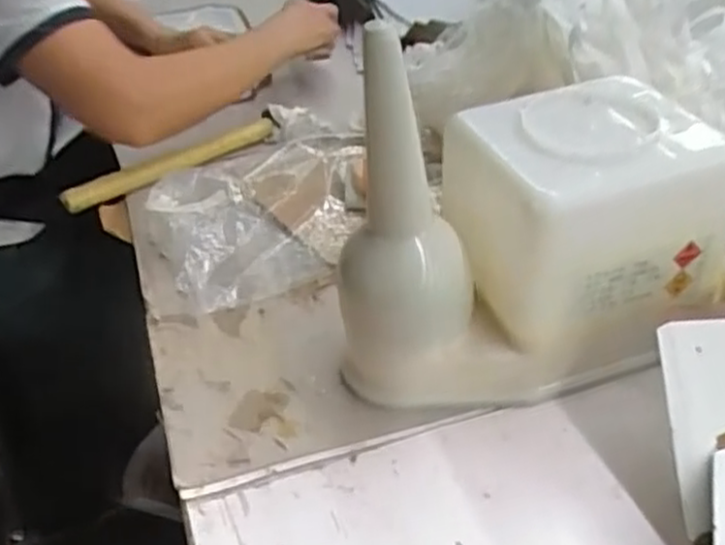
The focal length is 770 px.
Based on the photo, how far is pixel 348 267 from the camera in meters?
0.51

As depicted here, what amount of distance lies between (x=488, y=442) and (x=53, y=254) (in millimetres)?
683

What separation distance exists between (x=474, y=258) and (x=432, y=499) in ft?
0.54

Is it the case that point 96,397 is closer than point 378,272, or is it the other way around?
point 378,272

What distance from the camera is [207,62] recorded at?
80.5 centimetres

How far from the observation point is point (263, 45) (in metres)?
0.84

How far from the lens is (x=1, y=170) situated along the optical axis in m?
0.88

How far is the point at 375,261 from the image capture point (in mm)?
493

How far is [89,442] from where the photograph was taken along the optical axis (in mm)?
1124

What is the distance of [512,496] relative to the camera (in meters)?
0.47

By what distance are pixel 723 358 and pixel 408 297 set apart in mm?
183

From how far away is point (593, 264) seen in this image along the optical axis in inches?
18.58

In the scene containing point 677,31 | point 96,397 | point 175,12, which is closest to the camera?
point 677,31

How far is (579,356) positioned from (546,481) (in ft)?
0.29

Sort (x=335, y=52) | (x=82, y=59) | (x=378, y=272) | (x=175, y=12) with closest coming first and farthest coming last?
(x=378, y=272), (x=82, y=59), (x=335, y=52), (x=175, y=12)

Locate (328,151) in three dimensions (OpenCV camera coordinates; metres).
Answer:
(-0.035, -0.122, 0.778)

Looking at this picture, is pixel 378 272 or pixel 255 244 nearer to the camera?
pixel 378 272

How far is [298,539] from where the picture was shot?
0.45 m

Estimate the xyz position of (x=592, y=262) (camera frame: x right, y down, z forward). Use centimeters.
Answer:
(13.9, -0.6, 47.1)

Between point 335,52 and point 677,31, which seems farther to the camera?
point 335,52

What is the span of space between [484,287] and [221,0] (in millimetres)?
812

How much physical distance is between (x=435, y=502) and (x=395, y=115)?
0.23 meters

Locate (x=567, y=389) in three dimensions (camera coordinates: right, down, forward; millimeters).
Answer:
(137, 78, 523)
